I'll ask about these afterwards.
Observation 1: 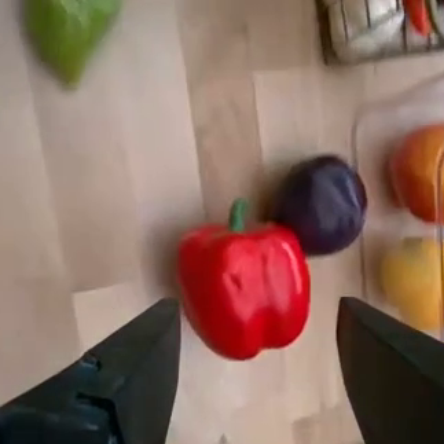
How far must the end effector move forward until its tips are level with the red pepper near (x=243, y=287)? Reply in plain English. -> 0.121 metres ahead.
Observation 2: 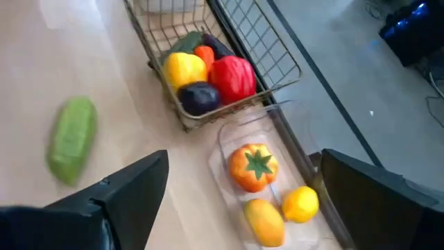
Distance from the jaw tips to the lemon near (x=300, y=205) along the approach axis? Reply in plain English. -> Roughly 0.200 metres.
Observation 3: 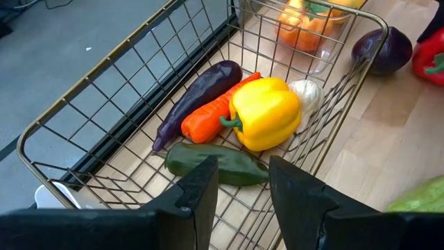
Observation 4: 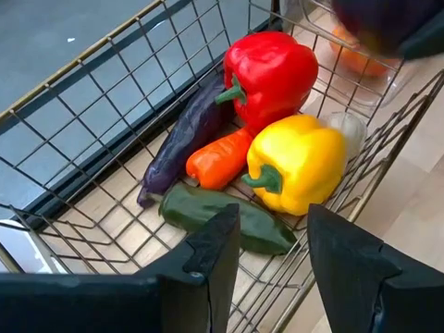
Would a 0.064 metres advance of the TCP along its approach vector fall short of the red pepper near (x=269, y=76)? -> yes
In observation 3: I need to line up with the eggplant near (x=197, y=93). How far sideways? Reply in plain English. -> Probably 0.045 metres left.
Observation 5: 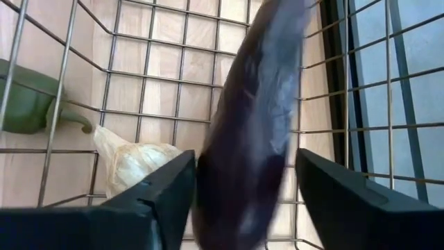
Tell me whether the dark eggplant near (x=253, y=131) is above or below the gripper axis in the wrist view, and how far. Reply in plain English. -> That's 0.022 metres up, gripper frame.
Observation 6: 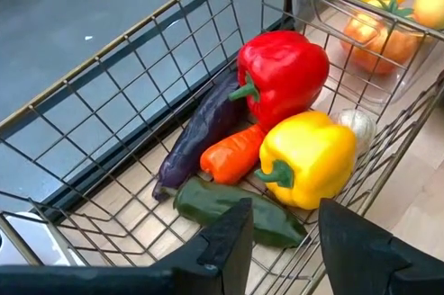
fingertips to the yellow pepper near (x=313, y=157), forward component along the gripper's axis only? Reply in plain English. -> 0.119 metres ahead.
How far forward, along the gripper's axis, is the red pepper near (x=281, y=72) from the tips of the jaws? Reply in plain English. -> Roughly 0.160 metres.
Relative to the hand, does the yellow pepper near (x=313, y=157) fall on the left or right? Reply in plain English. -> Going by the photo, right.
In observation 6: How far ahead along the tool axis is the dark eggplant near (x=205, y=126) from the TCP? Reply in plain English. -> The dark eggplant near (x=205, y=126) is 0.185 metres ahead.
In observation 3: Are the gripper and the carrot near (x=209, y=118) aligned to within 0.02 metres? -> no
